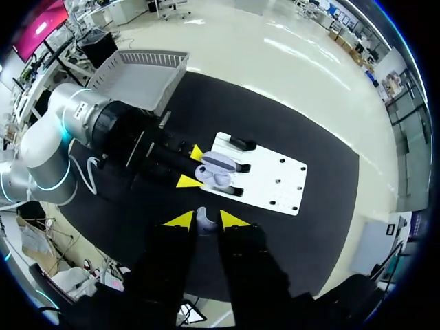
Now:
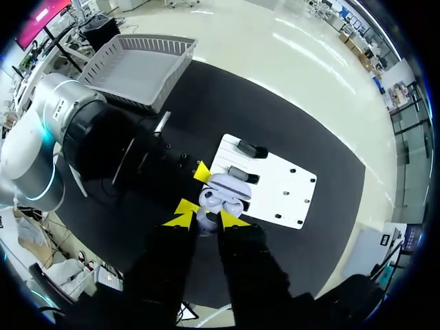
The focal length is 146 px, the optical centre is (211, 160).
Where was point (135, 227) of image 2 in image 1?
[141, 220]
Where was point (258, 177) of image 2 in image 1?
[249, 165]
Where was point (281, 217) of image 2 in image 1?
[275, 204]
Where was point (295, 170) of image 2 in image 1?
[284, 160]
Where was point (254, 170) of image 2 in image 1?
[245, 161]
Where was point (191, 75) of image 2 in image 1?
[186, 83]
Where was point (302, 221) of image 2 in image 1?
[297, 208]
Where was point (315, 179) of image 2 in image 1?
[305, 168]
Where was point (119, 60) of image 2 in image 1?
[121, 73]
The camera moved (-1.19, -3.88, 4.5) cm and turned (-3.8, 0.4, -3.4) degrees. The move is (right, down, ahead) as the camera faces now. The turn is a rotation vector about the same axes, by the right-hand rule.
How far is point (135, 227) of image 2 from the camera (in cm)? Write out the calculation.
Same point in image 1: (141, 220)
Lens distortion: too large to triangulate
Depth by eye ~ 28.4 cm
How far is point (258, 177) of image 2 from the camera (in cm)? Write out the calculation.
Same point in image 1: (249, 165)
Lens distortion: small
Without the rotation = (249, 165) rotated by (3.8, -0.4, 3.4) degrees = (248, 158)
Shift in y = 158 - 177 = -19 px
Pixels from centre = 158 - 160 = -2 px
Depth = (focal length * move down - pixels from centre * move ahead) / shift = (146 * (-3.88) - (-2) * 4.5) / (-19) = (-566.48 - (-9)) / (-19) = -557.48 / (-19) = 29.3 cm
